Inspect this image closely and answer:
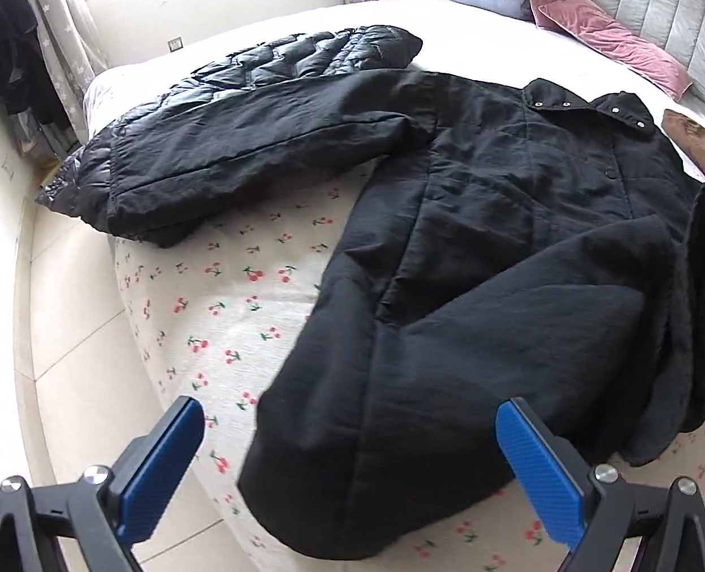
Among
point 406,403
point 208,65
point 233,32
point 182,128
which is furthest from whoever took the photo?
point 233,32

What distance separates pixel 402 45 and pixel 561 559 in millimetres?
700

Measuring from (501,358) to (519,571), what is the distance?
5.67 inches

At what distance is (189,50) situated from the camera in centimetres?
84.0

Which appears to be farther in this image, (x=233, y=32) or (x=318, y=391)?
(x=233, y=32)

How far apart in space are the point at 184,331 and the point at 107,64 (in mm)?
2152

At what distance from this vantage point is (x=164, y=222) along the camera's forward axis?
26.6 centimetres

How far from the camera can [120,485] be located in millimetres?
58

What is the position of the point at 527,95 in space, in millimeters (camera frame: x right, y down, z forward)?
(282, -311, 449)

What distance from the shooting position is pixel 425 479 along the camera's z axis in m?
0.129

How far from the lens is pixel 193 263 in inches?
11.10

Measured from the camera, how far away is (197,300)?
258 mm

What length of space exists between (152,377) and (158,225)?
131 mm

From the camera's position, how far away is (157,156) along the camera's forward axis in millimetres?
287

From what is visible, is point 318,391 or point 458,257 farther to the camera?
point 458,257

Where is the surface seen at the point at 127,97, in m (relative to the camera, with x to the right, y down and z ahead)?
(-0.544, -0.469, 0.625)

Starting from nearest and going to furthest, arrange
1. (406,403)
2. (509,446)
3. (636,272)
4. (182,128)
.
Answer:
(509,446) < (406,403) < (636,272) < (182,128)

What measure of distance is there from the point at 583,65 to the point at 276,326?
1.182 meters

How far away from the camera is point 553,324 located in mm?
172

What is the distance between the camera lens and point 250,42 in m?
0.800

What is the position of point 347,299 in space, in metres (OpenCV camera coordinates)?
(-0.003, 0.007, 0.193)

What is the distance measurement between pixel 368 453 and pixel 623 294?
0.656 ft

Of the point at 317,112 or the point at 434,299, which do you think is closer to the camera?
the point at 434,299
